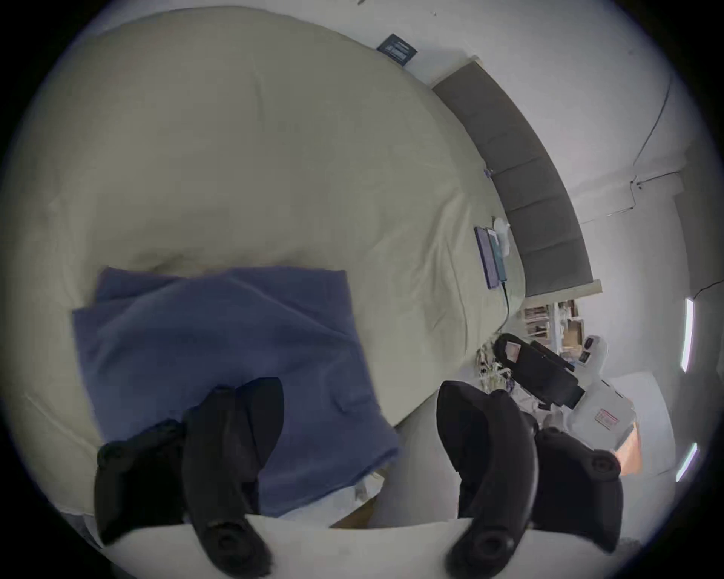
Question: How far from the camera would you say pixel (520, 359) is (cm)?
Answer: About 18.9 cm

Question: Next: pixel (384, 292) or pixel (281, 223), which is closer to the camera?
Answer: Pixel (281, 223)

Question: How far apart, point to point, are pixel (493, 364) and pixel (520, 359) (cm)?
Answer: About 167.9 cm

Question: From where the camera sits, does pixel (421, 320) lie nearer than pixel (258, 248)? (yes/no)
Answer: No

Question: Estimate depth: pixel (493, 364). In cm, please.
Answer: About 149.7 cm

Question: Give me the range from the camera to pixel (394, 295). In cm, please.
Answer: About 26.3 cm

